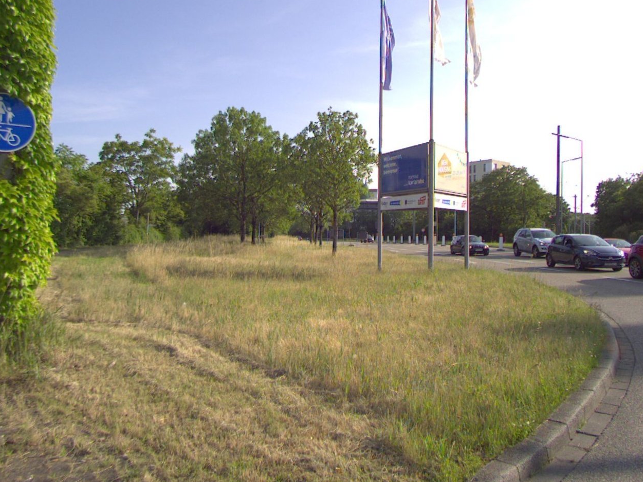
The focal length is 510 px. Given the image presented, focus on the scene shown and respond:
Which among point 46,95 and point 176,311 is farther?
point 176,311

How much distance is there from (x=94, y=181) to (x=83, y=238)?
461 cm

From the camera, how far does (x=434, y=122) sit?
16.9 metres

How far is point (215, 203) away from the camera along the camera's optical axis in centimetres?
4282

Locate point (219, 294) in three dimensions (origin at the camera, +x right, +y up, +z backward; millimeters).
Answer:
(-2047, -1032, -10087)

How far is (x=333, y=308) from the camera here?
8489 mm

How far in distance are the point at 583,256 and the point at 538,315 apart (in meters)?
15.4

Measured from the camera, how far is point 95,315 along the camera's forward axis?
7535mm

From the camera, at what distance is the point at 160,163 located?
185 ft

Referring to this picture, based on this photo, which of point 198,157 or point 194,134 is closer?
point 198,157

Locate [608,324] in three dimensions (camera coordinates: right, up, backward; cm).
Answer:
(428, -120, -800)

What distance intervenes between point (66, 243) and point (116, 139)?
18601 millimetres

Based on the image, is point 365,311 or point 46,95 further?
point 365,311

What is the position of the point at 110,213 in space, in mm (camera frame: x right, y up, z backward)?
(-19134, 2395, -45015)

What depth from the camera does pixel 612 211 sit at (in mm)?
74342

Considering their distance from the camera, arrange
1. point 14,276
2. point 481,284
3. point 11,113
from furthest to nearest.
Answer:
1. point 14,276
2. point 481,284
3. point 11,113

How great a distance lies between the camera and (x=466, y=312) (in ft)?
27.8

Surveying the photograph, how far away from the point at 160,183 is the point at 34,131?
56.3 metres

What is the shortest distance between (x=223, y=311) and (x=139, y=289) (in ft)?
13.5

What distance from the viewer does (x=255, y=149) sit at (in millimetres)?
38579

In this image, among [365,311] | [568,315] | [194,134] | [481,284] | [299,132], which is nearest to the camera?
[568,315]

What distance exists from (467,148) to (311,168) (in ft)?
57.6

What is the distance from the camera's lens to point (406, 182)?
59.9ft
